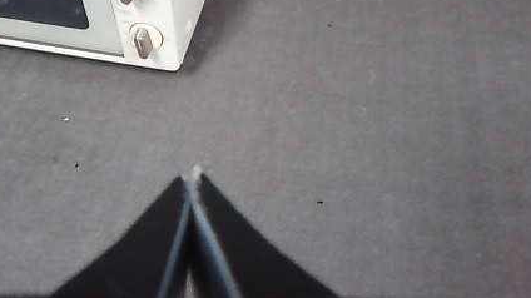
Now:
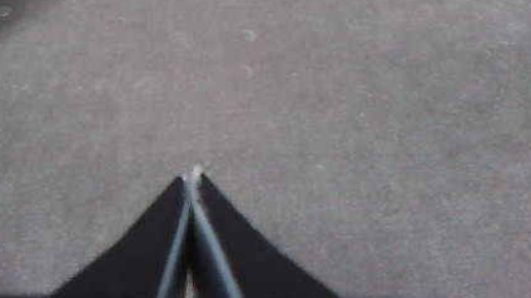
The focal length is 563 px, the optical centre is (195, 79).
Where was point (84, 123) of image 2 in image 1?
[257, 139]
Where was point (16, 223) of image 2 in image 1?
hidden
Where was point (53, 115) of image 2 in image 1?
[240, 130]
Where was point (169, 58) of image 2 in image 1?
[313, 91]
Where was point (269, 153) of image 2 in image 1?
[362, 180]
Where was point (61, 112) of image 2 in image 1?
[244, 128]
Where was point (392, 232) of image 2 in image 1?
[418, 245]
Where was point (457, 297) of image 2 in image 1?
[439, 289]
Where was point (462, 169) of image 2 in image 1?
[477, 213]
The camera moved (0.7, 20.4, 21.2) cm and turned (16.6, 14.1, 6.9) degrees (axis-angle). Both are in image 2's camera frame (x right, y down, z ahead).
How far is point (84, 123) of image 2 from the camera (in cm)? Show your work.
Same point in image 1: (257, 139)
Lens distortion: small
With the camera's turn undone = (257, 139) rotated by (-16.6, -14.1, -6.9) degrees = (134, 315)
Parallax in y = 315 − 123 = 192 px
Pixels from centre = 315 − 79 = 236 px
Depth = (focal length × move down − pixels from centre × move ahead) ÷ parallax = (563 × 20.4 − 236 × 21.2) ÷ 192 = (11485.2 − 5003.2) ÷ 192 = 6482 ÷ 192 = 33.8 cm
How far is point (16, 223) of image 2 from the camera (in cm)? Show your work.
Same point in image 1: hidden, so can't triangulate
Estimated depth ≈ 27.4 cm
